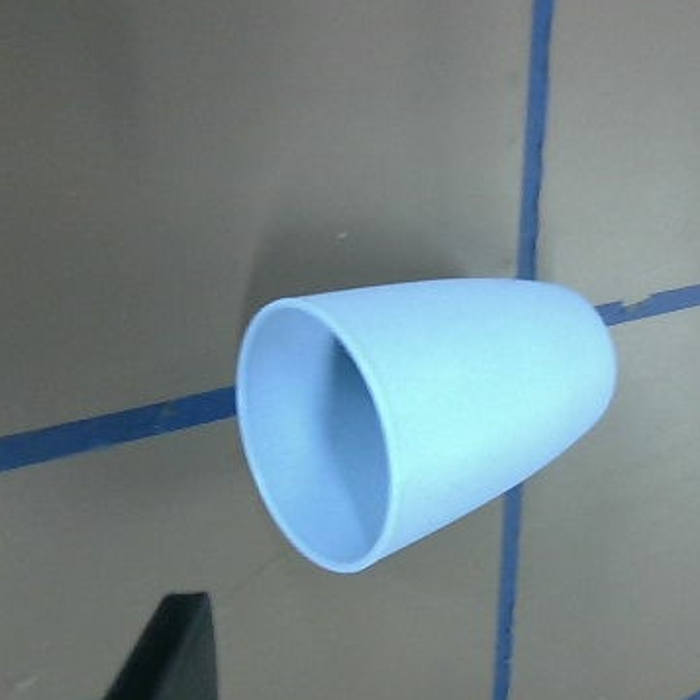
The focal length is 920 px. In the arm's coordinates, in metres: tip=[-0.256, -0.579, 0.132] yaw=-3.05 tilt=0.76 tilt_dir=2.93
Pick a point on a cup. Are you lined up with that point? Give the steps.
Cup: pixel (395, 404)
Spot straight below the gripper: (125, 373)
Offset right in the image ≈ 0.038 m
Offset up in the image ≈ 0.002 m
Image right, in the arm's axes = (cos(yaw), sin(yaw)) = (cos(-3.05), sin(-3.05)) = (-0.996, -0.091)
Image up, in the arm's axes = (-sin(yaw), cos(yaw)) = (0.091, -0.996)
Move = offset right * image right + offset up * image up = 0.038 * (-0.996, -0.091) + 0.002 * (0.091, -0.996) = (-0.038, -0.005) m
New position = tip + move = (-0.256, -0.579) + (-0.038, -0.005) = (-0.294, -0.584) m
Length of the move = sqrt((-0.038)^2 + (-0.005)^2) = 0.038 m
Lined up (within 0.02 m)? 0.038 >= 0.02, so no
